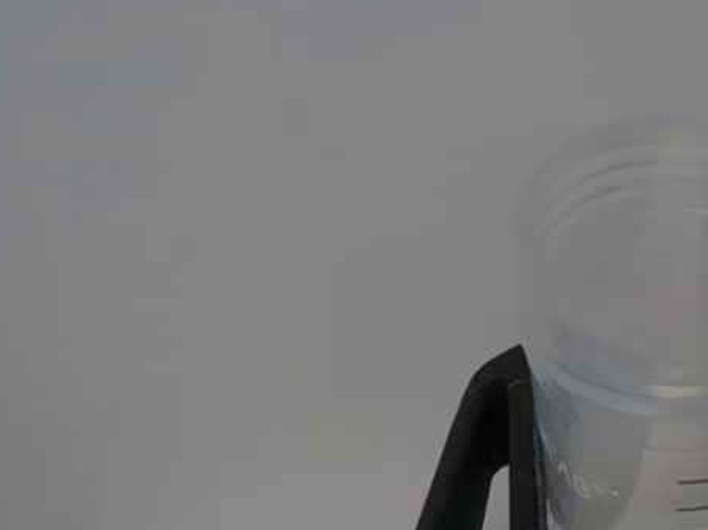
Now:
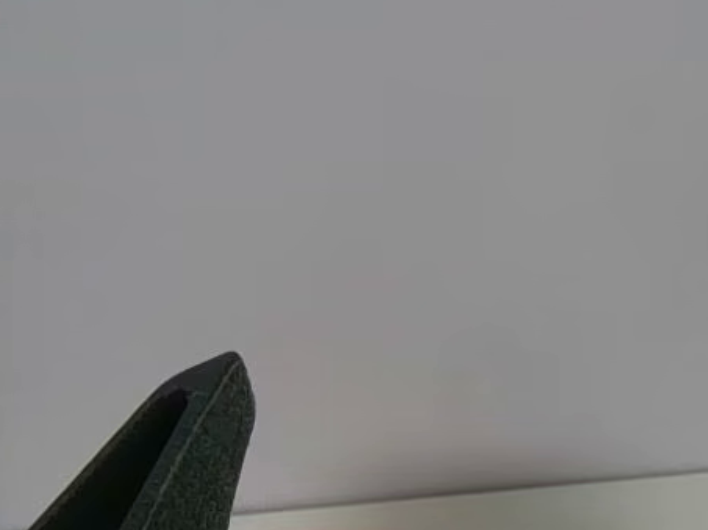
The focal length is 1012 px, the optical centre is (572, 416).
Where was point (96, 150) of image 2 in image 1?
[252, 157]
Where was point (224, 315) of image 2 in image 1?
[400, 342]
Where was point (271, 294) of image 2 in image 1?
[456, 312]
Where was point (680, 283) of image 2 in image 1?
out of view
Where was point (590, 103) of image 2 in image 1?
out of view
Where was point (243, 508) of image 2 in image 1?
out of view
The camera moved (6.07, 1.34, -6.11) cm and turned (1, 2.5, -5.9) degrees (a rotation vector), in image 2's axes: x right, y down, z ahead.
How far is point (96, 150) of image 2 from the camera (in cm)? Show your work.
Same point in image 1: (252, 157)
Lens distortion: small
Without the rotation = (252, 157) rotated by (-1, -2.5, 5.9) degrees = (232, 138)
Disparity in x = 232 - 96 = 136 px
Pixels from centre = 232 - 572 = -340 px
Depth = (focal length * move right - pixels from centre * move ahead) / disparity = (1012 * 6.07 - (-340) * (-6.11)) / 136 = (6142.84 - 2077.4) / 136 = 4065.44 / 136 = 29.9 cm
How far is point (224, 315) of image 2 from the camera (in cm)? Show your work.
Same point in image 1: (400, 342)
Lens distortion: small
Without the rotation = (400, 342) rotated by (-1, -2.5, 5.9) degrees = (362, 339)
Disparity in x = 362 - 224 = 138 px
Pixels from centre = 362 - 572 = -210 px
Depth = (focal length * move right - pixels from centre * move ahead) / disparity = (1012 * 6.07 - (-210) * (-6.11)) / 138 = (6142.84 - 1283.1) / 138 = 4859.74 / 138 = 35.2 cm
